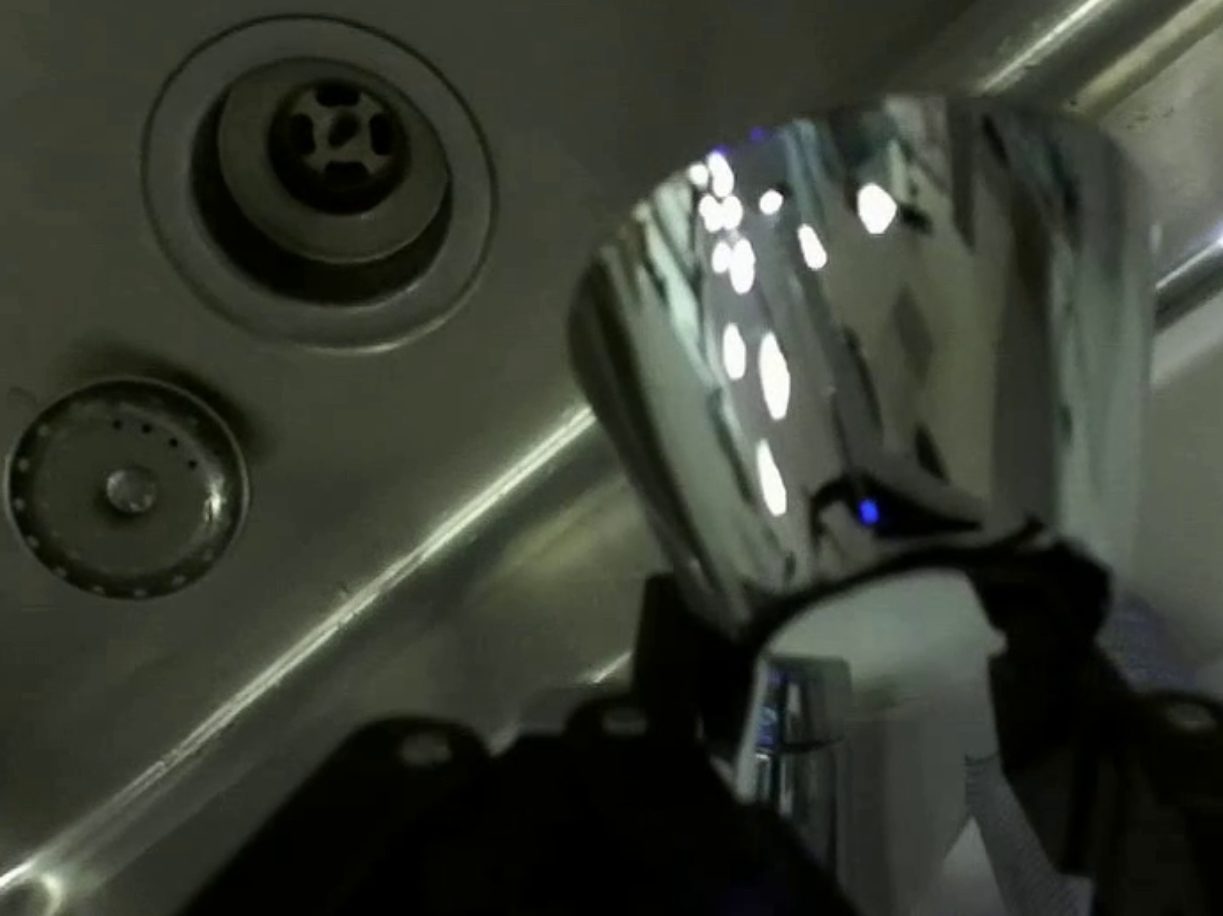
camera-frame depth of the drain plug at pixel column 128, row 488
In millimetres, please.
That's 462 mm.
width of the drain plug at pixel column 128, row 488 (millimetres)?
Roughly 79 mm.
